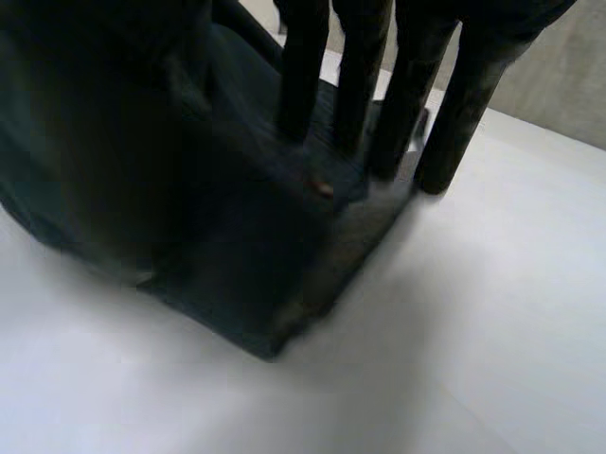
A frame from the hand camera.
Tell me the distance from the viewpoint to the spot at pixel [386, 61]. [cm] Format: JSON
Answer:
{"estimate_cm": 70.9}
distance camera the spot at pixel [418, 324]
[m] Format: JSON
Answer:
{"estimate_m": 0.174}
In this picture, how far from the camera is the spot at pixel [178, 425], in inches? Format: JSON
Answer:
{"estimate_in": 4.7}
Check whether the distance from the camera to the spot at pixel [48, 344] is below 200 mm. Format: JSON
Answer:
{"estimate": true}
